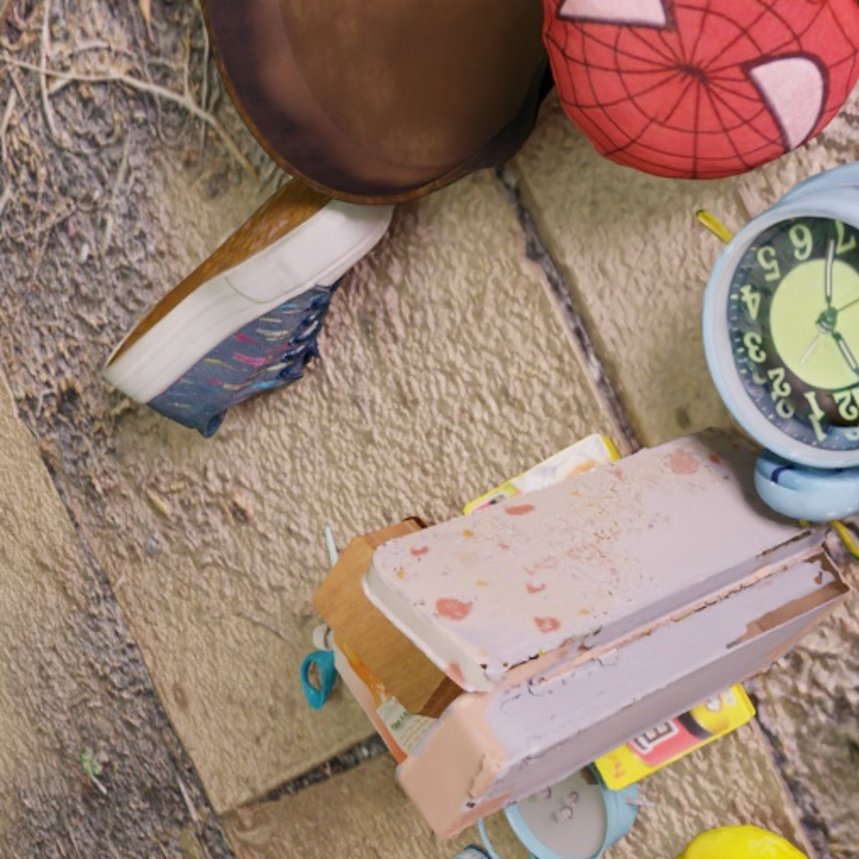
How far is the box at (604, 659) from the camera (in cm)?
62.2
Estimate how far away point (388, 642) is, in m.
0.780
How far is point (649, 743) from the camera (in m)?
0.715
